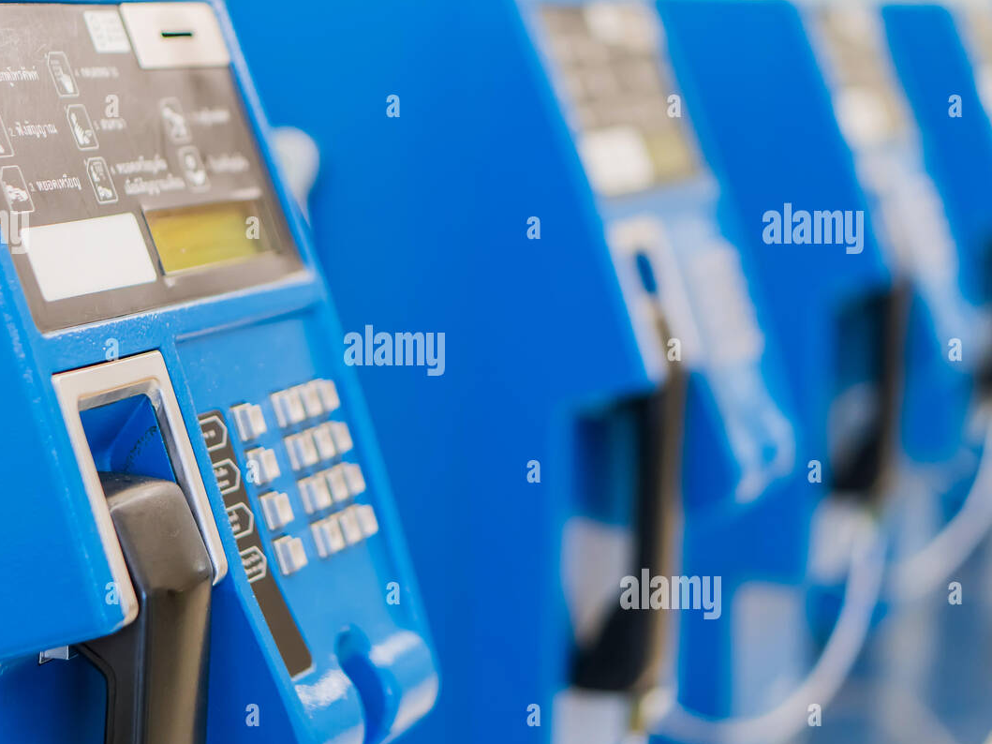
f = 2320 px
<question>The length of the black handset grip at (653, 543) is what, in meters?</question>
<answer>0.22</answer>
